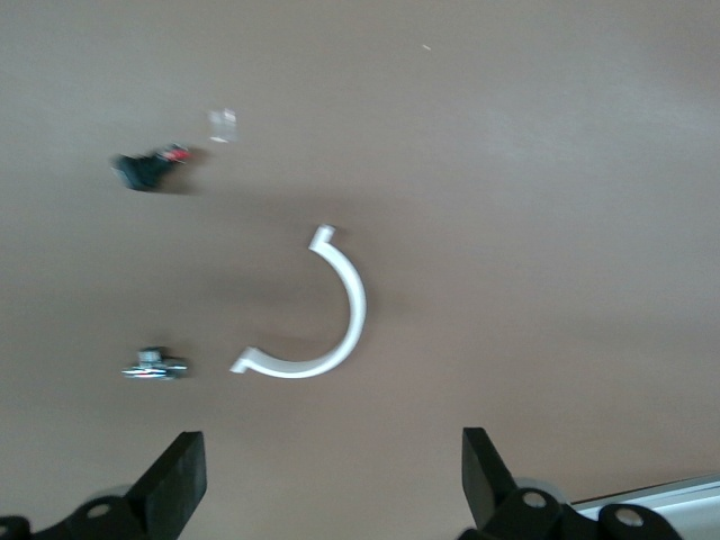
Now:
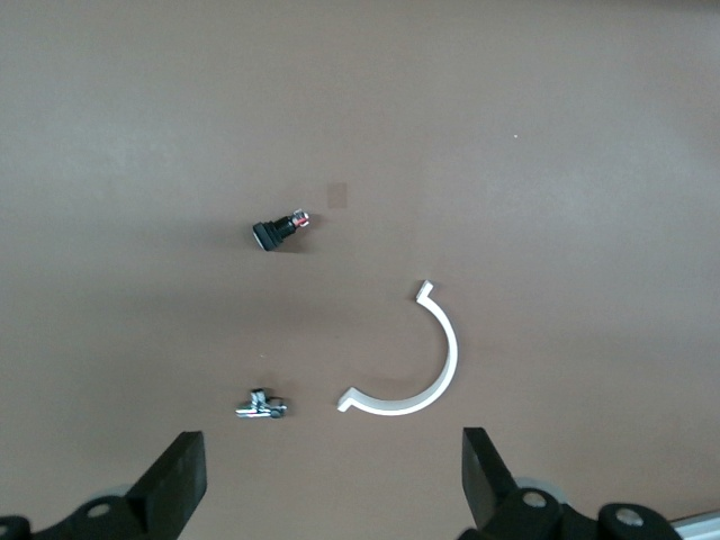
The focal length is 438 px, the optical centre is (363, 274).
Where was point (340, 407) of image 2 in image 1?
[240, 369]
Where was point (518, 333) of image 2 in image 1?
[434, 286]
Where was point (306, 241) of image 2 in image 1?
[187, 179]
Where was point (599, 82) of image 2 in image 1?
out of view
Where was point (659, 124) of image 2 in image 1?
[604, 28]
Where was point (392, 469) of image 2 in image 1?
[300, 436]
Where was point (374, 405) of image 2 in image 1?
[277, 367]
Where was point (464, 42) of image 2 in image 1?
out of view
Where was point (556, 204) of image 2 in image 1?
[477, 132]
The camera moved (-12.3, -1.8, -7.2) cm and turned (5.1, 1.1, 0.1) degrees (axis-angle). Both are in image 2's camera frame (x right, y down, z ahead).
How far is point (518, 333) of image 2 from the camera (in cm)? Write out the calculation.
Same point in image 1: (434, 286)
Lens distortion: small
With the camera's turn undone = (434, 286) rotated by (-5.1, -1.1, -0.1) degrees = (426, 325)
Parallax in x = 426 - 518 = -92 px
Pixels from centre = 426 - 363 = 63 px
Depth = (focal length * move right - pixels from centre * move ahead) / parallax = (438 * (-12.3) - 63 * (-7.2)) / (-92) = (-5387.4 - (-453.6)) / (-92) = -4933.8 / (-92) = 53.6 cm
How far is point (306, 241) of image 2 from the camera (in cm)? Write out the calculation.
Same point in image 1: (187, 179)
Lens distortion: small
With the camera's turn undone = (187, 179) rotated by (-5.1, -1.1, -0.1) degrees = (180, 219)
Parallax in x = 180 - 306 = -126 px
Pixels from centre = 180 - 363 = -183 px
Depth = (focal length * move right - pixels from centre * move ahead) / parallax = (438 * (-12.3) - (-183) * (-7.2)) / (-126) = (-5387.4 - 1317.6) / (-126) = -6705 / (-126) = 53.2 cm
